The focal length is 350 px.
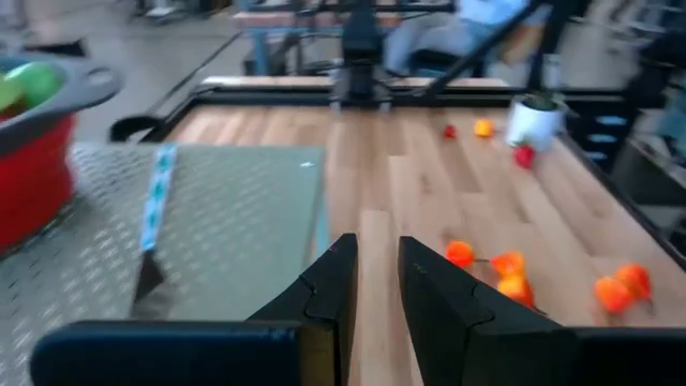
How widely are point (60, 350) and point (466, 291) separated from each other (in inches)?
2.51

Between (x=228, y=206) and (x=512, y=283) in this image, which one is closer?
(x=228, y=206)

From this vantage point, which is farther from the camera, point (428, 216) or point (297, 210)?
point (428, 216)

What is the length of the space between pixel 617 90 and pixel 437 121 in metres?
0.43

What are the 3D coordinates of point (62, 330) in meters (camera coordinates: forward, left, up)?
(0.035, 0.029, -0.014)

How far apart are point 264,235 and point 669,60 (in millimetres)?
869

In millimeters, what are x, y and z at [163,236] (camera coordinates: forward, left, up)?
(218, 115, -26)

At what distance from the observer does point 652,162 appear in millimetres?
2272

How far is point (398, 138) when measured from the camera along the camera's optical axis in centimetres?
64.1

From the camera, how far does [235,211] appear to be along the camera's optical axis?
9.34 inches

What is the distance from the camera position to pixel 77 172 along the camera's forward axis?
0.902ft

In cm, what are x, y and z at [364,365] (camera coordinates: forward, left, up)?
(30.8, -1.8, -15.1)

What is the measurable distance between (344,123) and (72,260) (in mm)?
547

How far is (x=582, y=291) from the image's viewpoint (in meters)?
0.37

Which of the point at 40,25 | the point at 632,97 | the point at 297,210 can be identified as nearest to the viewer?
the point at 297,210

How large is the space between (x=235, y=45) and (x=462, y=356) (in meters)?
4.51

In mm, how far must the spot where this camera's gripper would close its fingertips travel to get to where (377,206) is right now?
378

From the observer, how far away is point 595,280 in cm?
37.7

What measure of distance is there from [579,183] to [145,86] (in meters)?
3.56

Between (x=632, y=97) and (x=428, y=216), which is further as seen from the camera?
(x=632, y=97)

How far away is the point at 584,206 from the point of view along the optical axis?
0.48 meters

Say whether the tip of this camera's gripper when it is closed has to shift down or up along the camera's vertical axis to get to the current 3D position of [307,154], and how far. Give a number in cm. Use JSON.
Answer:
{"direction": "up", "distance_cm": 5.3}

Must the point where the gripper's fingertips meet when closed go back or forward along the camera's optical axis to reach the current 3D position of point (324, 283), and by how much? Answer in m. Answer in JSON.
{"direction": "back", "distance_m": 0.037}

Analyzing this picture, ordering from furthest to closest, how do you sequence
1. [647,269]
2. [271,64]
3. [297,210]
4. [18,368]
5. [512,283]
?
[271,64], [647,269], [512,283], [297,210], [18,368]

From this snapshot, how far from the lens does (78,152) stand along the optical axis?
301 millimetres

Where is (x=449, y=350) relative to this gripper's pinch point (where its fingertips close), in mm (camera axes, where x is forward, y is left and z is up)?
(-43, -10, -11)

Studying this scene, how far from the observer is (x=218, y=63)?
3.58 m
